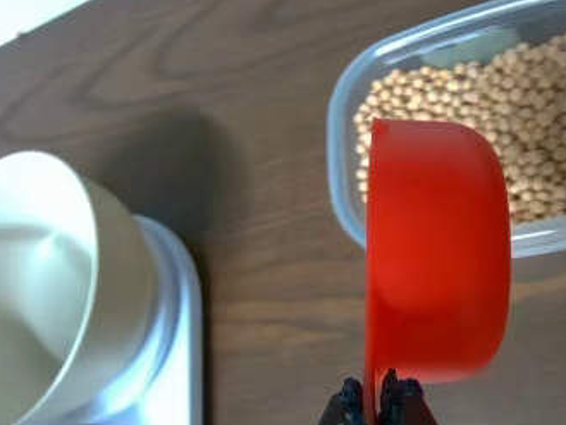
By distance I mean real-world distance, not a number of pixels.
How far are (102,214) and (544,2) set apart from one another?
25.2cm

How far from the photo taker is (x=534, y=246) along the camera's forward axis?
223mm

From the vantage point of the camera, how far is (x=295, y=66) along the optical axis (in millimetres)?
407

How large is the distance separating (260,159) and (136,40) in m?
0.191

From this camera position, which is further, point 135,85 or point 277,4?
point 135,85

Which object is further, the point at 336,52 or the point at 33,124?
the point at 33,124

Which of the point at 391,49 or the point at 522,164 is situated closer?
the point at 522,164

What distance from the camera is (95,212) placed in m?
0.320

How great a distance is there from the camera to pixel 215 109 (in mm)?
439

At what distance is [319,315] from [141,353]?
11.3cm

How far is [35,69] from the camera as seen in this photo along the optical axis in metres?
0.583

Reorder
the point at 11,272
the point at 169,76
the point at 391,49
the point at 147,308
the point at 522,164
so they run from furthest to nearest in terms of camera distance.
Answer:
the point at 169,76
the point at 11,272
the point at 147,308
the point at 391,49
the point at 522,164

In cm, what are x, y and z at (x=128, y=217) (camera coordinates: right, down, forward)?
(-9.2, 0.3, 35.5)

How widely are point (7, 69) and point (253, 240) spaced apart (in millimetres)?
376

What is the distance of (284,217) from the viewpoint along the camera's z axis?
0.377 meters

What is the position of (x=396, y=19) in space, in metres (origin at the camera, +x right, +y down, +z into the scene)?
(0.077, -0.129, 0.371)

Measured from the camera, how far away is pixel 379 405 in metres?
0.089

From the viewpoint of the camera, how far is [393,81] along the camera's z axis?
288 mm

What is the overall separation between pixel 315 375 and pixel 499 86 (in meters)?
0.195

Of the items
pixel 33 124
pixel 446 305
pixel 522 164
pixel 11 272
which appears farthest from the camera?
pixel 33 124

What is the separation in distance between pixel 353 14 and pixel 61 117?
11.58 inches

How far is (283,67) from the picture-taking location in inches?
16.26

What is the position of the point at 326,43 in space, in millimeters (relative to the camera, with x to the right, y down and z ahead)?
(32, -119, 397)
